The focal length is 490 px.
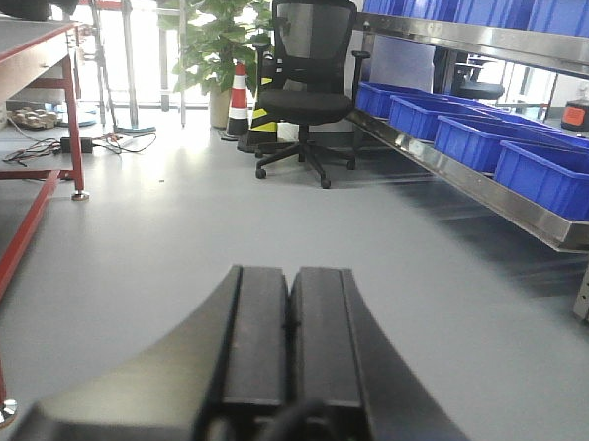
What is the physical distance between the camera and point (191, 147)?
3081mm

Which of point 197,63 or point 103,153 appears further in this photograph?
point 197,63

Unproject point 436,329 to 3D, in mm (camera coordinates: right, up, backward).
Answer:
(443, -342, -1583)

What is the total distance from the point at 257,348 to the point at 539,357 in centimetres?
163.9

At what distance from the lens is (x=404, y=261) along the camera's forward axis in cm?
196.9

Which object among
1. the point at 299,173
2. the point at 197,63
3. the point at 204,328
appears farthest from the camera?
the point at 197,63

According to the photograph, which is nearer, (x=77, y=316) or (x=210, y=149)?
(x=77, y=316)

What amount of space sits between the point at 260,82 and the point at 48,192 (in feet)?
4.12

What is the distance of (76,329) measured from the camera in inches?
57.10

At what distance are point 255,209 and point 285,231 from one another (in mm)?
265

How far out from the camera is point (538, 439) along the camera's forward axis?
1.23m

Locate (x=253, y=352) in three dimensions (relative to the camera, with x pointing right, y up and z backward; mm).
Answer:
(-7, -24, -90)

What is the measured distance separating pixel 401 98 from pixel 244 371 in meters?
2.60

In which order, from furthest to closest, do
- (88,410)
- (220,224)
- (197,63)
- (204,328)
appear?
(197,63) > (220,224) > (204,328) > (88,410)

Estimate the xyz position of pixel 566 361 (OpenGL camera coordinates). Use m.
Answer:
(0.798, -0.413, -1.501)

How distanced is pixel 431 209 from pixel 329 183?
531 millimetres

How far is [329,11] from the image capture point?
271.0cm

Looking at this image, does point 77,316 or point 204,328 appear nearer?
point 204,328

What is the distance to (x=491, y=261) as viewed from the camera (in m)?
2.03

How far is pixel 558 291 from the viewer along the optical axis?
6.100 feet

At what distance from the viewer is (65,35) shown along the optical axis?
1.95 m

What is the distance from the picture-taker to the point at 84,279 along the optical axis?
168.5cm

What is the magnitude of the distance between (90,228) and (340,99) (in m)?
1.41
